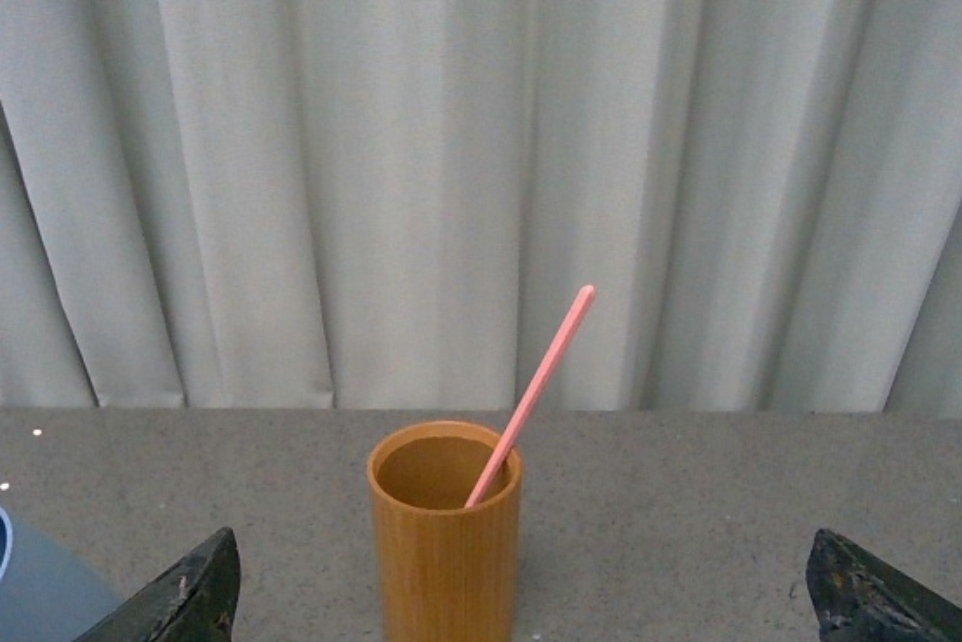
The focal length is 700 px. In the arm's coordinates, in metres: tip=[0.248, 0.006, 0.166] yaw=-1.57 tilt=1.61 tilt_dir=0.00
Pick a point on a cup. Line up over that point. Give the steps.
Cup: pixel (446, 552)
Going straight down, the gripper lands: below the picture
Error right in the picture ≈ -0.017 m
Error up in the picture ≈ 0.192 m
Picture right, in the arm's axes = (cos(yaw), sin(yaw)) = (cos(-1.57), sin(-1.57)) = (0.001, -1.000)
Picture up, in the arm's axes = (-sin(yaw), cos(yaw)) = (1.000, 0.001)
Move = error right × picture right + error up × picture up = -0.017 × (0.001, -1.000) + 0.192 × (1.000, 0.001) = (0.192, 0.017) m
Goal = tip + move = (0.248, 0.006) + (0.192, 0.017) = (0.440, 0.023) m
Length of the move = √(0.192² + 0.017²) = 0.193 m
Lined up already (within 0.02 m)? 0.193 ≥ 0.02, so no
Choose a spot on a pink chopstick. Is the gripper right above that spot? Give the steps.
Pink chopstick: pixel (566, 331)
Going straight down, the gripper lands: below the picture
Error right in the picture ≈ 0.048 m
Error up in the picture ≈ 0.253 m
Picture right, in the arm's axes = (cos(yaw), sin(yaw)) = (cos(-1.57), sin(-1.57)) = (0.001, -1.000)
Picture up, in the arm's axes = (-sin(yaw), cos(yaw)) = (1.000, 0.001)
Move = error right × picture right + error up × picture up = 0.048 × (0.001, -1.000) + 0.253 × (1.000, 0.001) = (0.253, -0.048) m
Goal = tip + move = (0.248, 0.006) + (0.253, -0.048) = (0.501, -0.042) m
Length of the move = √(0.253² + (-0.048)²) = 0.258 m
Lined up (within 0.02 m)? 0.258 ≥ 0.02, so no
